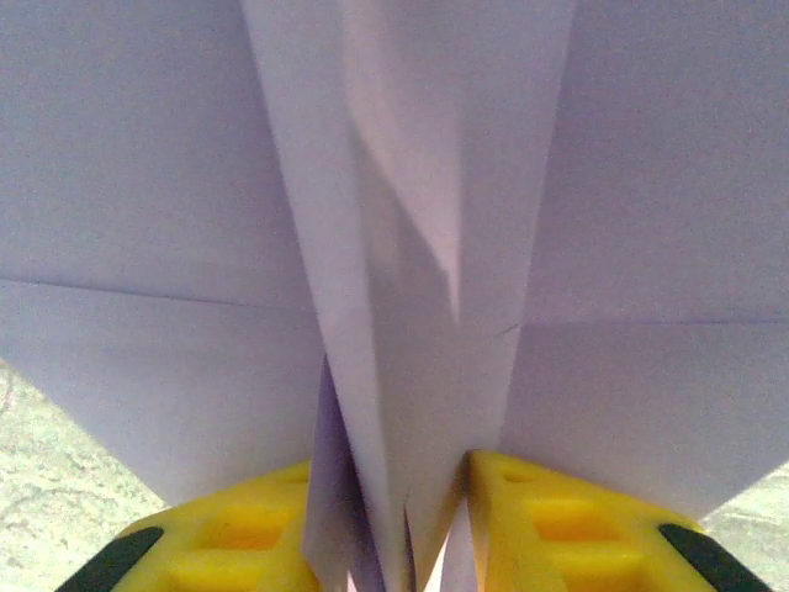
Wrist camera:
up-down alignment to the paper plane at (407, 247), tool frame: up: 0.044 metres
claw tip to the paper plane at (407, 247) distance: 0.045 metres
